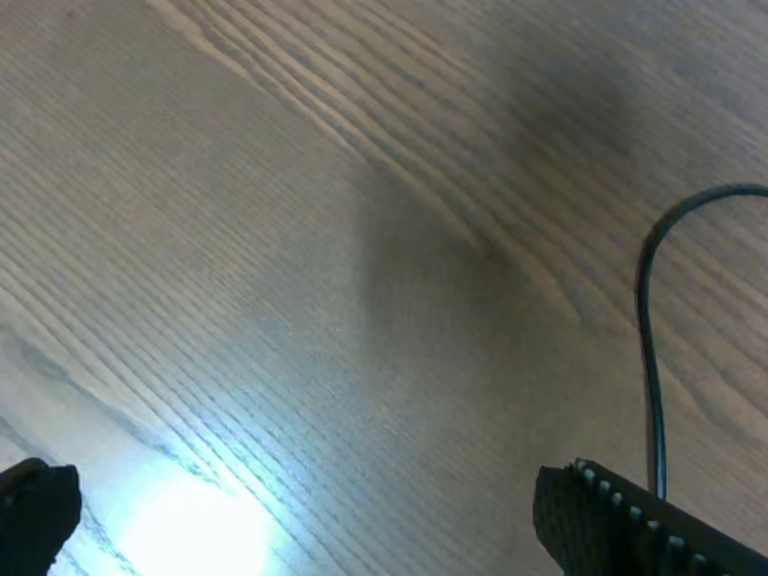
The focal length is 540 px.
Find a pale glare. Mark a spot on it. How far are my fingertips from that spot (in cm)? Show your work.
Where the fingertips would meet: at (304, 493), depth ~ 9.5 cm
Pale glare: at (196, 531), depth ~ 28.3 cm
Ahead = object depth - fingertip depth = 28.3 - 9.5 = 18.8 cm
Right of the fingertips ~ -5.9 cm
Down from the fingertips ~ 8.7 cm
Distance = sqrt(ahead**2 + right**2 + down**2) = sqrt(18.8**2 + (-5.9)**2 + 8.7**2) = 21.5 cm
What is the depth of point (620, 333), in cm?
27.8
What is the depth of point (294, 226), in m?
0.295
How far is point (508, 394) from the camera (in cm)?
27.9
